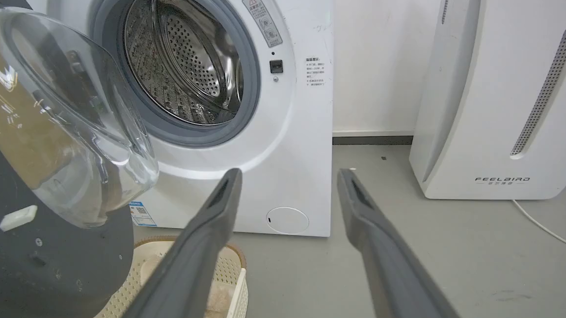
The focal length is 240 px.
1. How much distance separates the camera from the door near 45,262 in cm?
18.2 cm
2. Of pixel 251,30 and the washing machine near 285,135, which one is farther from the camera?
the washing machine near 285,135
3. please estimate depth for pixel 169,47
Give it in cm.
79.8 cm
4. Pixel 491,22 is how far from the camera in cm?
44.5 cm
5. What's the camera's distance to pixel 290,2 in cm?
35.1 cm
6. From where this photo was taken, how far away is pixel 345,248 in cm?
65.3 cm
